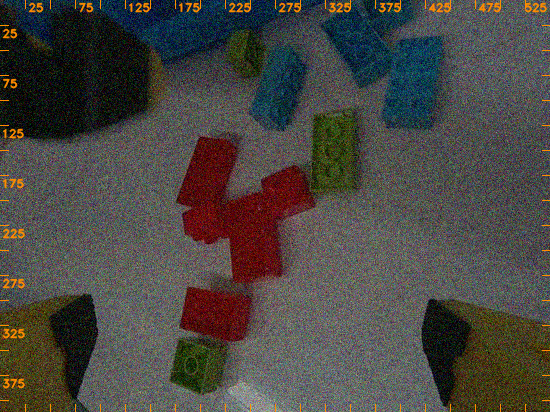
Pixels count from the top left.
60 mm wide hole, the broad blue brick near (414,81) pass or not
Yes
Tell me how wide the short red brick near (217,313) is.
32 mm
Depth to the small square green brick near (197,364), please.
273 mm
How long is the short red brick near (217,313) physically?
51 mm
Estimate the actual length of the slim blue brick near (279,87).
69 mm
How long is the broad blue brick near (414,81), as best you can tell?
66 mm
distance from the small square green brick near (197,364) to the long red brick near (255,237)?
101 mm
